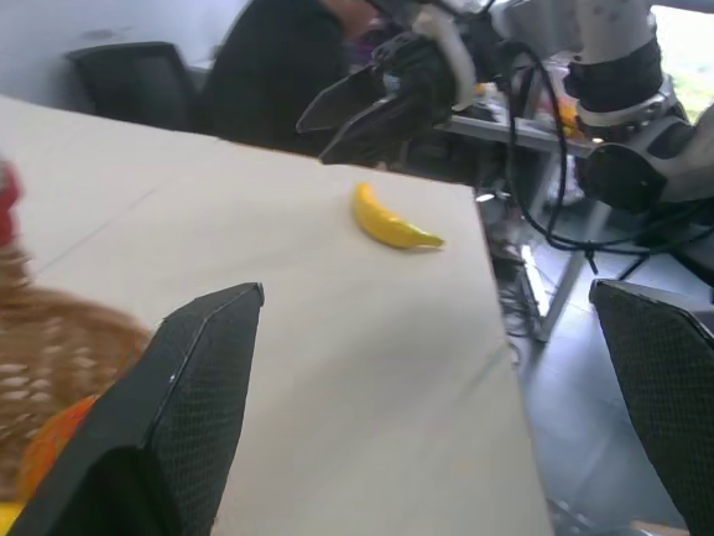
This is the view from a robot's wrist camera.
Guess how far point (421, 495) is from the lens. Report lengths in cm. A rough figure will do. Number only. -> 28
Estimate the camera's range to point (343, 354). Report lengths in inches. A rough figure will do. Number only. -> 14
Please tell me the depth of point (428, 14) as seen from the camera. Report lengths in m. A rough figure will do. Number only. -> 0.31
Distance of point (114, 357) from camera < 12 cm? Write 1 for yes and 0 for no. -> 0
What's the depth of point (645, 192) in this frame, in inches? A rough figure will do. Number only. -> 14
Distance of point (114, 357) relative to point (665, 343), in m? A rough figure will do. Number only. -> 0.24
